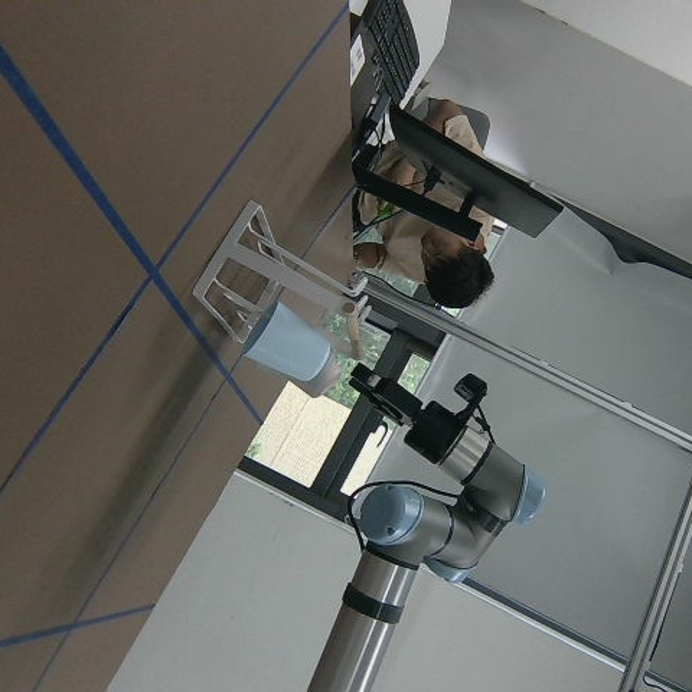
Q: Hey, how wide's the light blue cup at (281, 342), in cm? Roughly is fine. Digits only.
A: 6
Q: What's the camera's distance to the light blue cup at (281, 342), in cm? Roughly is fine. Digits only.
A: 77
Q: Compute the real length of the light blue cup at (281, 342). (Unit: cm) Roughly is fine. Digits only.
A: 9
